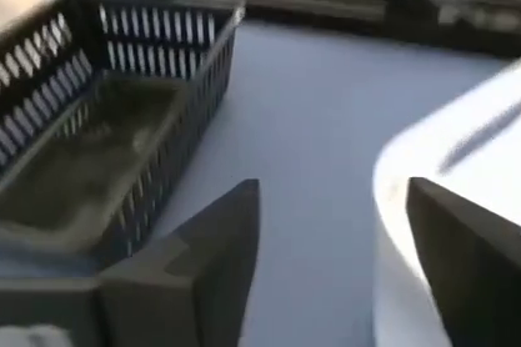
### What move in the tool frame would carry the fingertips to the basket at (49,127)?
152mm left; 28mm down; 119mm forward

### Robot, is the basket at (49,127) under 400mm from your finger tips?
yep

